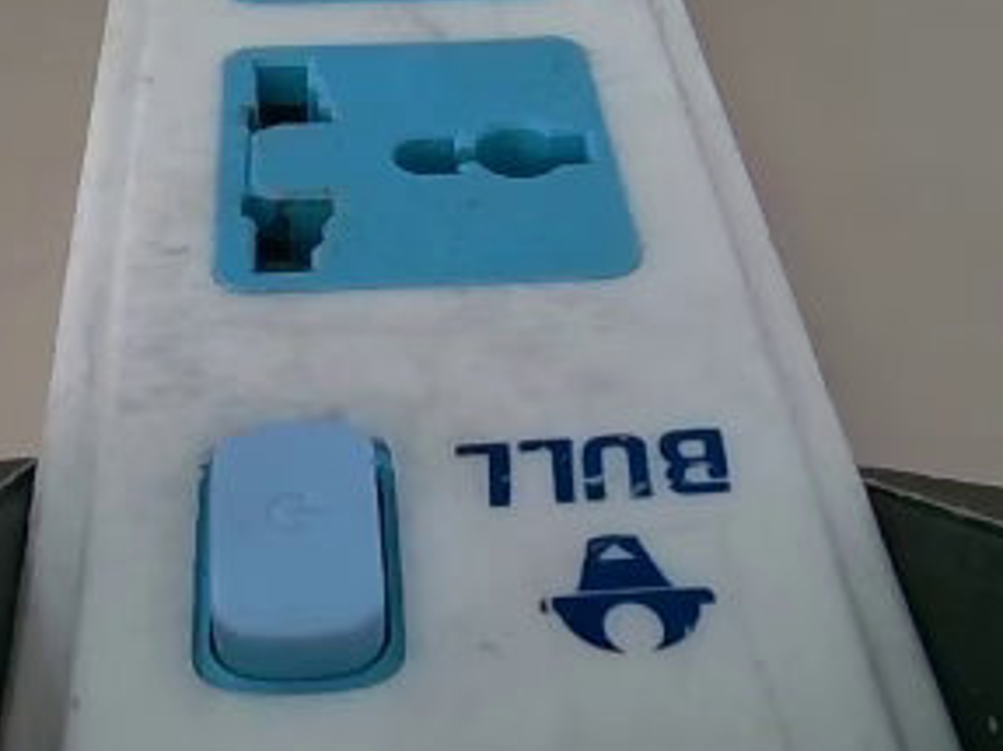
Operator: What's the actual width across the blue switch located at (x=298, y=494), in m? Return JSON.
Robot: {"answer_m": 0.011}
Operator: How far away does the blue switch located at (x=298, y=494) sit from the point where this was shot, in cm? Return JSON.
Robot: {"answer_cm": 8.3}
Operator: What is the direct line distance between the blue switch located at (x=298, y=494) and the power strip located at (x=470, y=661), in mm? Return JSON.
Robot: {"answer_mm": 14}
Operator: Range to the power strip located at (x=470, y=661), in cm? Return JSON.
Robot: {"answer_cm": 7.8}
